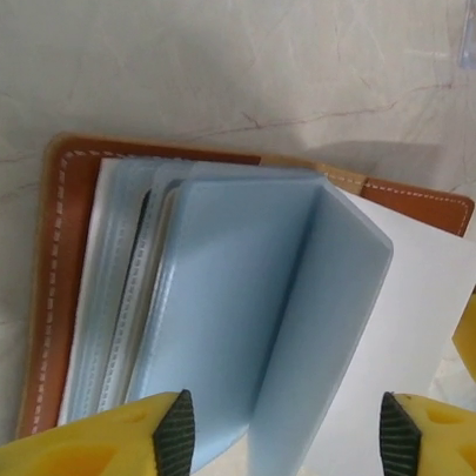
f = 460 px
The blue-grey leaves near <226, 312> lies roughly 4.1 centimetres from the fingertips.
